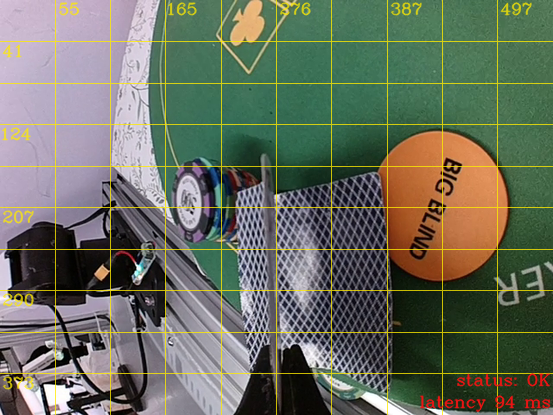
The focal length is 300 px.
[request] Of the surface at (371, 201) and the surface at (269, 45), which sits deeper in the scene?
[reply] The surface at (269, 45), I'd say.
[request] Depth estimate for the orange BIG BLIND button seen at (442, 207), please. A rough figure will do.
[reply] 83 millimeters from the camera.
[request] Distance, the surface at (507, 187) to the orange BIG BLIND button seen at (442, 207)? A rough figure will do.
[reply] 22 millimeters
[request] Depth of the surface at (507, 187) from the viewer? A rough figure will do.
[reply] Looks like 70 millimeters.
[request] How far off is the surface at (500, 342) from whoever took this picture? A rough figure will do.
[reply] I'd say 70 millimeters.
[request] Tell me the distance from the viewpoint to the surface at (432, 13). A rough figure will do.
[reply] Estimated at 80 millimeters.
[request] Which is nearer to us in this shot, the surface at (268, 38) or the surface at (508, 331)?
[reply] The surface at (508, 331) is closest.
